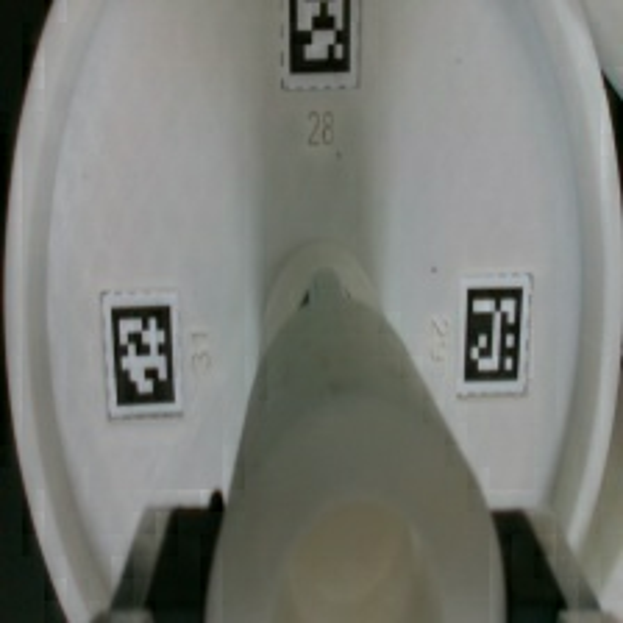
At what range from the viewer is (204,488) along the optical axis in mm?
161

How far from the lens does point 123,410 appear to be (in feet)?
0.512

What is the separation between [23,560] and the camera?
0.166 metres

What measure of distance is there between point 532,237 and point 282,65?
9.4cm

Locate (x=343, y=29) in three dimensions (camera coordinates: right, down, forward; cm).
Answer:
(0.9, -5.1, 14.5)

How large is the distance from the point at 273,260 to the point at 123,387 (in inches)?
2.31

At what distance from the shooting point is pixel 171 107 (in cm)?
14.5

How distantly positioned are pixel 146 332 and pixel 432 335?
101 mm

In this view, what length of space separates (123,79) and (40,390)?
0.065m

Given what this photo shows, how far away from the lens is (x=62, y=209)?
14.6cm

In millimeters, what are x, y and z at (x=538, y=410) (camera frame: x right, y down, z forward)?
(83, 22, 165)

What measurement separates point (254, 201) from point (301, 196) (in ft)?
0.053

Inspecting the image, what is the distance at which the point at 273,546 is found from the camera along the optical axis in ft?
0.211

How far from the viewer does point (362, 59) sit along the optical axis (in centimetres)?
14.6

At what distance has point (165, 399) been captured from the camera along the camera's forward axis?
157mm

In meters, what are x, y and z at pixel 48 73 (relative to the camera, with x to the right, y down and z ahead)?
(-0.079, -0.039, 0.131)

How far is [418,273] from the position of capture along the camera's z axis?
156 millimetres

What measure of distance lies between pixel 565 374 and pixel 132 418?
15.8cm
